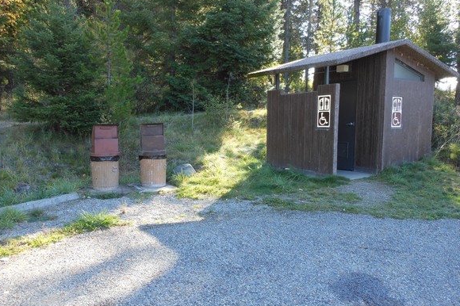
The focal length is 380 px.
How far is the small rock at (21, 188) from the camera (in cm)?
796.7
